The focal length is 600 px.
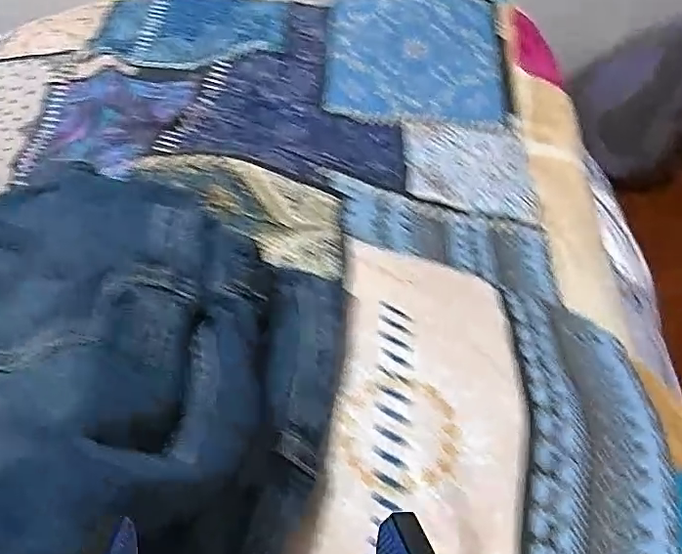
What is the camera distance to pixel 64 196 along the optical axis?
0.311 m

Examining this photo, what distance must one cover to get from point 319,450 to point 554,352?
14.9 cm

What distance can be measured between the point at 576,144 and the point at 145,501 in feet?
2.018

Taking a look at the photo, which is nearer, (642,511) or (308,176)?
(642,511)

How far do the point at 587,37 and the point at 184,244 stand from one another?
1479 millimetres

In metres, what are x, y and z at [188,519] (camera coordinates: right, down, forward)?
(-0.052, 0.083, 0.191)

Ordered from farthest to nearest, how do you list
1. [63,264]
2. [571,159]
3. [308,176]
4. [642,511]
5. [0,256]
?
[571,159]
[308,176]
[0,256]
[63,264]
[642,511]

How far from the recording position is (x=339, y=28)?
0.655 meters

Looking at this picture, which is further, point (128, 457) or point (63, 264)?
point (63, 264)

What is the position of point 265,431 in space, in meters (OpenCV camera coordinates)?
(-0.031, 0.063, 0.242)

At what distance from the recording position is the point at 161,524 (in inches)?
7.29

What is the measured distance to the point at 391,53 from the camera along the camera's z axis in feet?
2.132

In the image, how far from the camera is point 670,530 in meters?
0.237

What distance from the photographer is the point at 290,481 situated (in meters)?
0.233

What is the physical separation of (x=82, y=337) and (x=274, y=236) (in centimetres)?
14.0

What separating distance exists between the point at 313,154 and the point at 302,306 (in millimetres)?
252

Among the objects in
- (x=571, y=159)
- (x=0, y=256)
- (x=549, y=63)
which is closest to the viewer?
(x=0, y=256)

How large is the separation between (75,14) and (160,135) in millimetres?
379

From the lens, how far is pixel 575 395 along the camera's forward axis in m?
0.289

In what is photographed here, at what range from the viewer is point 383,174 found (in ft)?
1.725

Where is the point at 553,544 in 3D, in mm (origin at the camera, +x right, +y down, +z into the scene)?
(97, 112, 235)

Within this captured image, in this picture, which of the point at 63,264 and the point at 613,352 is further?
the point at 613,352

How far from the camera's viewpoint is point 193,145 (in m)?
0.471
